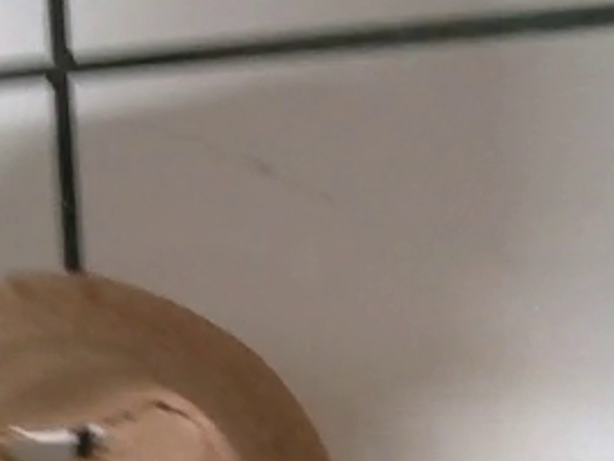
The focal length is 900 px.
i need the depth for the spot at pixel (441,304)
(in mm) 150 millimetres
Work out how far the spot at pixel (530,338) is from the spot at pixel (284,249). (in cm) 4.2 centimetres
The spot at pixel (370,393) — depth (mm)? 152 millimetres
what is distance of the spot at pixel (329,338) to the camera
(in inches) 6.0 inches
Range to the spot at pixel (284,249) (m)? 0.152 metres
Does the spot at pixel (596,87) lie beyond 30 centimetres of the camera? no
